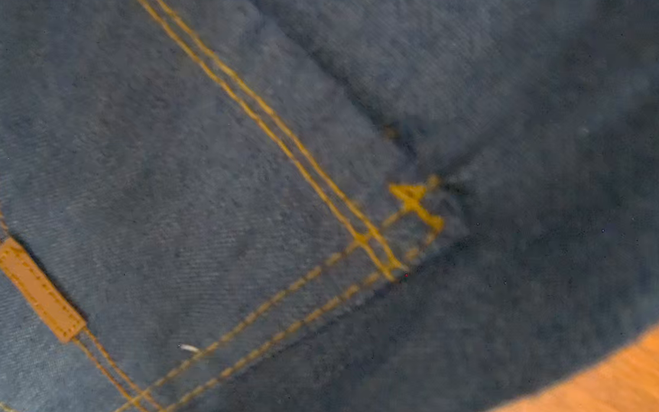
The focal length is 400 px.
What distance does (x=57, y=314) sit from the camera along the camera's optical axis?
0.093 meters

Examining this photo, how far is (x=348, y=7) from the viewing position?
7.1 cm

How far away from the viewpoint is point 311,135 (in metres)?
0.078

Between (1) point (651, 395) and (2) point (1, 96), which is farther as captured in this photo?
(1) point (651, 395)

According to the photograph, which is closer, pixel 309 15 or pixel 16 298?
pixel 309 15

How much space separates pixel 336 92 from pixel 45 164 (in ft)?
0.222

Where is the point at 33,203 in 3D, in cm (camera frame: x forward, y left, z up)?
(8.5, 7.2, 0.1)

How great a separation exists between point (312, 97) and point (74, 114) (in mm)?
52

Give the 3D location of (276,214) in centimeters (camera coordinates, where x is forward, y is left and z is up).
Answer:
(8.3, 1.2, -0.2)

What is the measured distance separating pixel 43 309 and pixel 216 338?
49mm

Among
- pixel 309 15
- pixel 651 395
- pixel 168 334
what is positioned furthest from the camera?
pixel 651 395

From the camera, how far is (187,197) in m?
0.083

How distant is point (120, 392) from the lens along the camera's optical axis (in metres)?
0.098

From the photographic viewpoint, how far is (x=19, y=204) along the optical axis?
0.281 ft

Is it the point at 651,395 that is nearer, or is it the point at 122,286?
the point at 122,286

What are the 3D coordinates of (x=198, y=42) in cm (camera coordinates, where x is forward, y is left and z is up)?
(7.4, 2.5, 2.9)

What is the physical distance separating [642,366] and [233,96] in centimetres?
11.3

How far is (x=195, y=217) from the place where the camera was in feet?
0.275

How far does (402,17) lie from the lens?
0.071 metres

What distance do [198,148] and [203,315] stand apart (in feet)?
0.121

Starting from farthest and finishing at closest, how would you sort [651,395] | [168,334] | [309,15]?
[651,395] → [168,334] → [309,15]

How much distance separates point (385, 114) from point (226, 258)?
0.142 ft

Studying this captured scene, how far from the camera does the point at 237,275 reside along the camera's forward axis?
87mm
